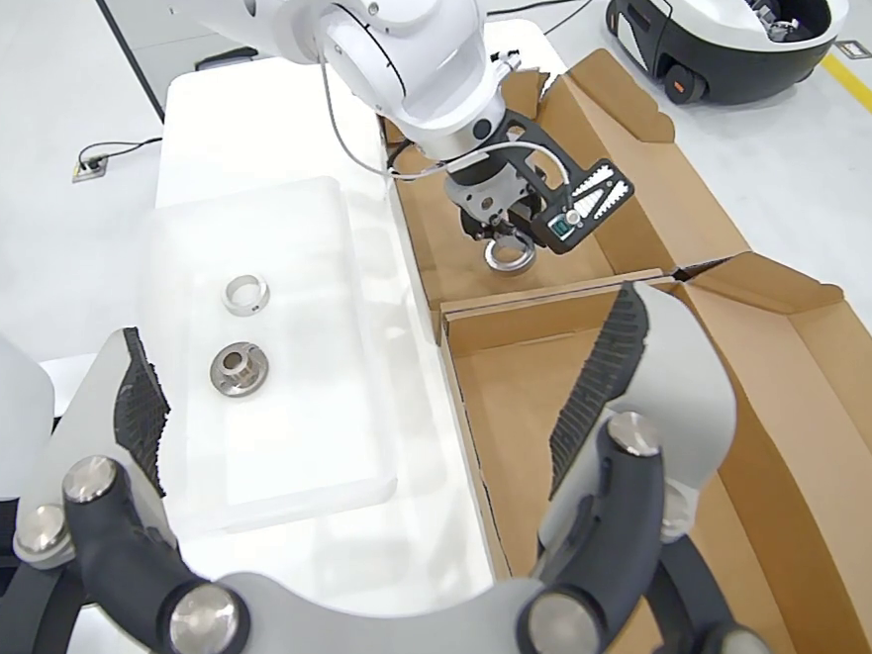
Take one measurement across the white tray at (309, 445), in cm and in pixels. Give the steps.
True span ≈ 30.9 cm
Edge pixels: (229, 196), (290, 520)
Span in the image = √((290 − 229)² + (520 − 196)²) = 330 px
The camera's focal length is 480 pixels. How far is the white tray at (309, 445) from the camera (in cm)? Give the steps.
Distance from the camera = focal length × true span / span in the image = 480 × 30.9 / 330 = 44.9 cm
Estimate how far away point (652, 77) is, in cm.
163.5
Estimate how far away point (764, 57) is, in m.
1.385
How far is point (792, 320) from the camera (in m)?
0.500
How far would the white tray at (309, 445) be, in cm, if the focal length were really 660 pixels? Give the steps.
Distance from the camera = focal length × true span / span in the image = 660 × 30.9 / 330 = 61.8 cm
